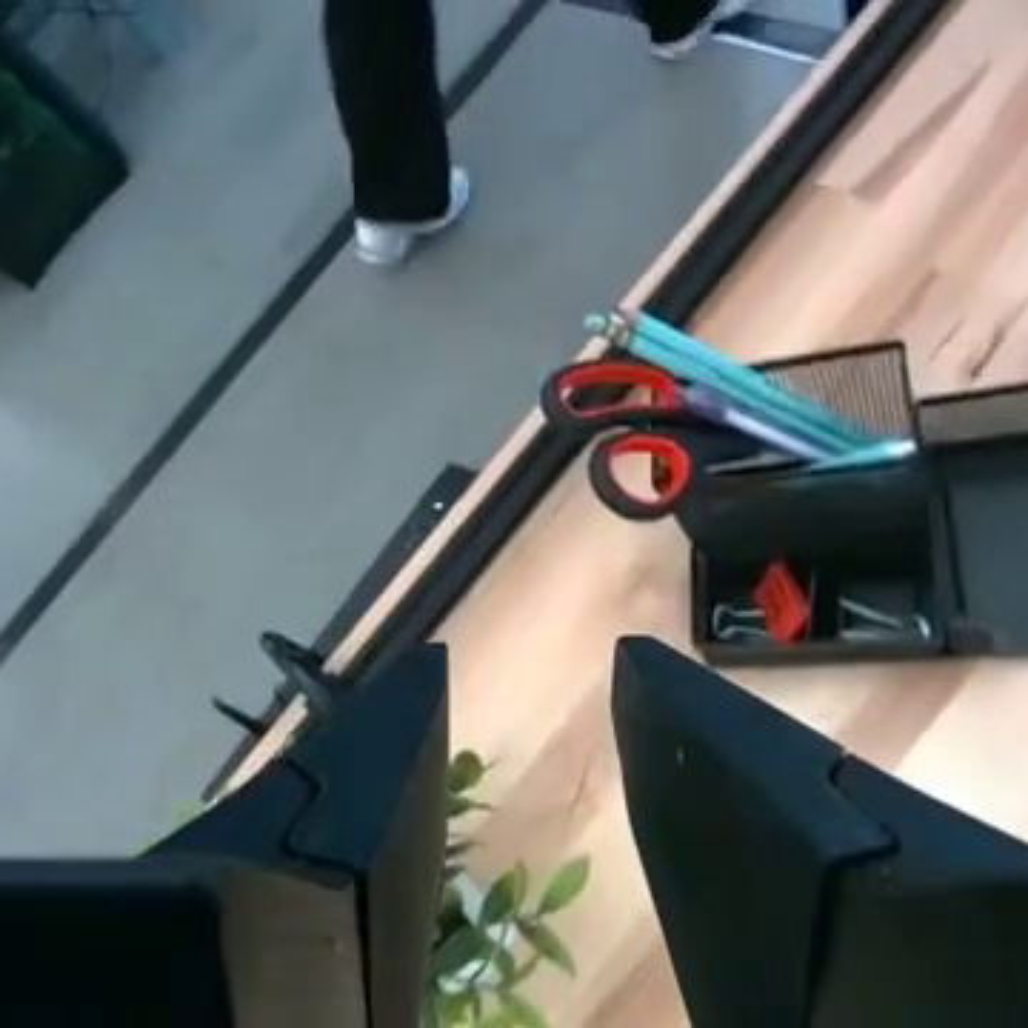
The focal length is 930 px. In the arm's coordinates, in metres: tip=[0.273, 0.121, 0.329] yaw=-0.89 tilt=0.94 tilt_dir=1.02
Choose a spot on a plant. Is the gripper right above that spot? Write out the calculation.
Plant: at (492, 938)
Going straight down, the gripper lands at: (820, 943)
Offset right in the image ≈ -0.110 m
Offset up in the image ≈ -0.001 m
Image right, in the arm's axes = (cos(yaw), sin(yaw)) = (cos(-0.89), sin(-0.89)) = (0.629, -0.777)
Image up, in the arm's axes = (-sin(yaw), cos(yaw)) = (0.777, 0.629)
Move = offset right * image right + offset up * image up = -0.110 * (0.629, -0.777) + (-0.001) * (0.777, 0.629) = (-0.070, 0.085) m
Goal = tip + move = (0.273, 0.121) + (-0.070, 0.085) = (0.203, 0.206) m
Distance to move = sqrt((-0.070)^2 + 0.085^2) = 0.110 m
Lined up (within 0.02 m)? 0.110 >= 0.02, so no
